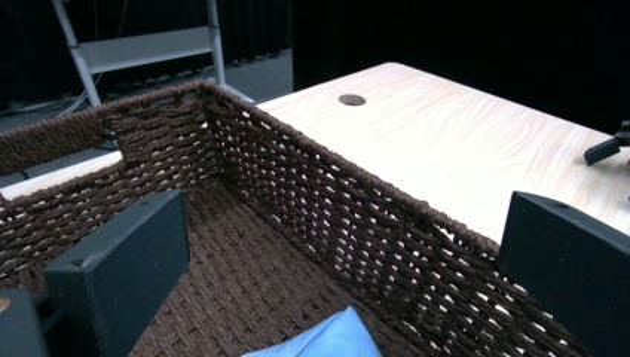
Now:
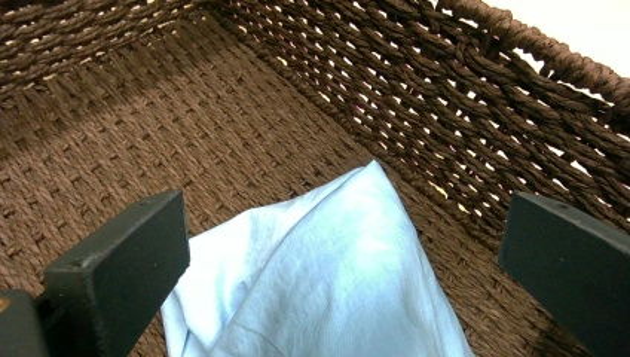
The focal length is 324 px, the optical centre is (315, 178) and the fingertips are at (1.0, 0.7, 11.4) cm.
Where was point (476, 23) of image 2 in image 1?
[406, 207]
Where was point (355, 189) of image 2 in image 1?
[335, 332]
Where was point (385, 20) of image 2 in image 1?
[349, 200]
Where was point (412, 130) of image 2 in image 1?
[380, 277]
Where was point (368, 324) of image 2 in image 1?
out of view
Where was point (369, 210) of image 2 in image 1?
[344, 353]
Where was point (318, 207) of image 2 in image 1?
[304, 350]
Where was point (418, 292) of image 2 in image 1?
out of view
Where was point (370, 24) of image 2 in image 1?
[339, 201]
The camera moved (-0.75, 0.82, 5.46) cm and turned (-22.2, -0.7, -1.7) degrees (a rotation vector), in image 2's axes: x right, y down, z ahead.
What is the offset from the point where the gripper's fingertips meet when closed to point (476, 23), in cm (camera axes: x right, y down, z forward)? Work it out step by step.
In image 1: (406, 207)
Lens distortion: small
Without the rotation = (406, 207) rotated by (22.2, 0.7, 1.7) degrees = (415, 81)
Disparity in x = 415 − 476 = -61 px
Pixels from centre = 415 − 315 = 100 px
Depth = (focal length × move right − pixels from centre × move ahead) / disparity = (324 × (-0.75) − 100 × 5.46) / (-61) = (-243 − 546) / (-61) = -789 / (-61) = 12.9 cm
Right of the camera ≈ 6.5 cm
Down from the camera ≈ -6.3 cm
Offset = (right, down, depth) − fingertips = (6.5, -6.3, 12.9) − (1.0, 0.7, 11.4) = (5.5, -7.0, 1.5) cm
Would the fingertips close on that exact spot? no
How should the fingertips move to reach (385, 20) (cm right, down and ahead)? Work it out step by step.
In image 1: (349, 200)
Lens distortion: small
Without the rotation = (349, 200) rotated by (22.2, 0.7, 1.7) degrees = (356, 72)
Disparity in y = 72 − 20 = 52 px
Pixels from centre = 72 − 178 = -106 px
Depth = (focal length × move down − pixels from centre × move ahead) / disparity = (324 × 0.82 − (-106) × 5.46) / 52 = (265.68 − (-578.76)) / 52 = 844.44 / 52 = 16.2 cm
Right of the camera = (x − centre x) × depth / focal length = (385 − 315) × 16.2 / 324 = 3.5 cm
Down from the camera = (y − centre y) × depth / focal length = (20 − 178) × 16.2 / 324 = -7.9 cm
Offset = (right, down, depth) − fingertips = (3.5, -7.9, 16.2) − (1.0, 0.7, 11.4) = (2.5, -8.6, 4.8) cm
Would the fingertips close on that exact spot? no
